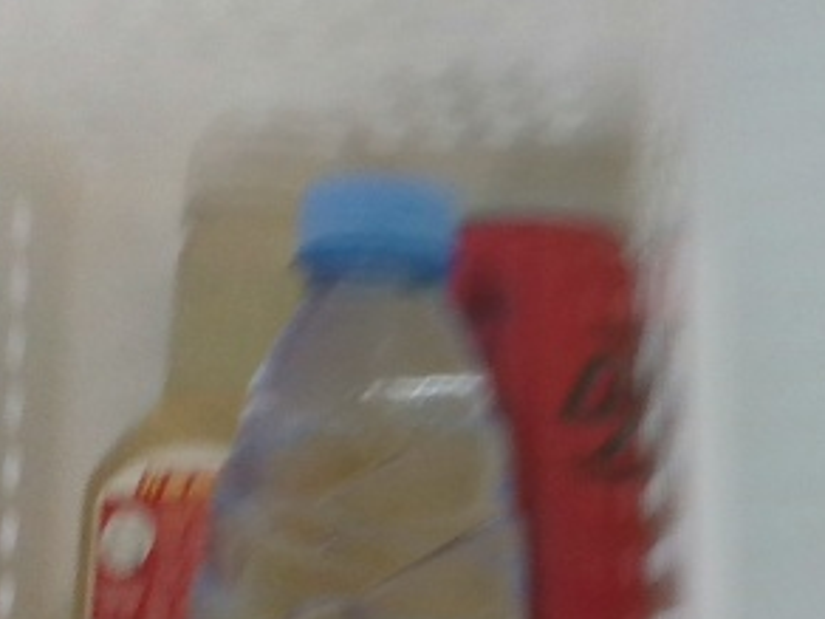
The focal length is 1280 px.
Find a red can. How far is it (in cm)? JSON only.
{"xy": [543, 278], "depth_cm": 30.0}
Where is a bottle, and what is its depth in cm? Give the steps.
Position in the image: (360, 580)
Opposite edges: (213, 538), (521, 538)
Apparent size = 521 − 213 = 308 px
Actual size ≈ 5.7 cm
Depth = focal length × actual size ÷ apparent size = 1280 × 5.7 ÷ 308 = 23.7 cm
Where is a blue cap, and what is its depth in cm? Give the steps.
Position in the image: (380, 219)
Opposite edges: (300, 227), (456, 227)
Apparent size = 456 − 300 = 156 px
Actual size ≈ 3.0 cm
Depth = focal length × actual size ÷ apparent size = 1280 × 3.0 ÷ 156 = 24.6 cm
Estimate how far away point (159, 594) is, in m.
0.275
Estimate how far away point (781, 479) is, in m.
0.333
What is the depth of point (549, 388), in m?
0.292
